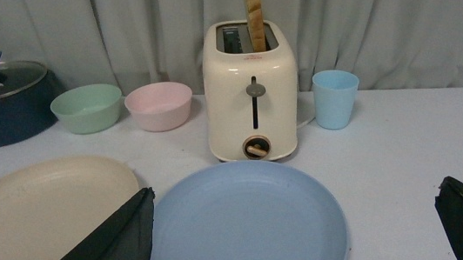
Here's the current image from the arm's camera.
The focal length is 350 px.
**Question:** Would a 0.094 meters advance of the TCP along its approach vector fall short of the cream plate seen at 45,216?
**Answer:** yes

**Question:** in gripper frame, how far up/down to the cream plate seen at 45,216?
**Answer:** down by 0.264 meters

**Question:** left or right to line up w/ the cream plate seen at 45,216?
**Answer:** left

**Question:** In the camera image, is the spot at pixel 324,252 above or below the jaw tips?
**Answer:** below

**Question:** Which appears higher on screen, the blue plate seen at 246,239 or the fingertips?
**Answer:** the fingertips

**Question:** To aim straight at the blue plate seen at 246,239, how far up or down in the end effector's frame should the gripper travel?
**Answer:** down by 0.258 meters

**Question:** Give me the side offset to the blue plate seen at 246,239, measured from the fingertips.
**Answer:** left by 0.017 meters

